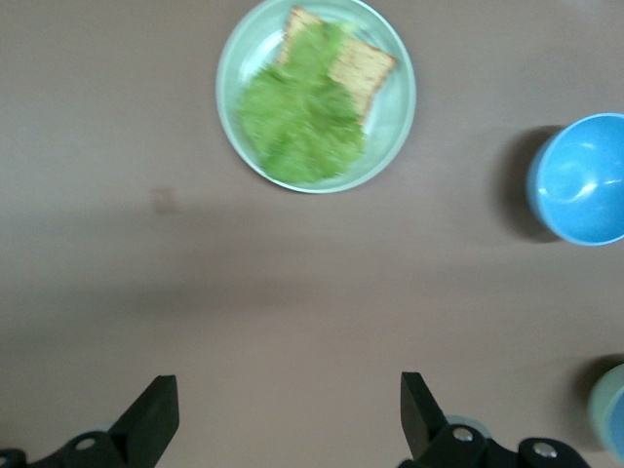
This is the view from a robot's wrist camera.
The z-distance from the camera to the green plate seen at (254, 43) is 38.1 cm.
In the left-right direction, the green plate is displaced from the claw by 5.1 cm to the left.
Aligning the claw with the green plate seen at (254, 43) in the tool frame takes 5.1 cm to the left and 24.0 cm up.
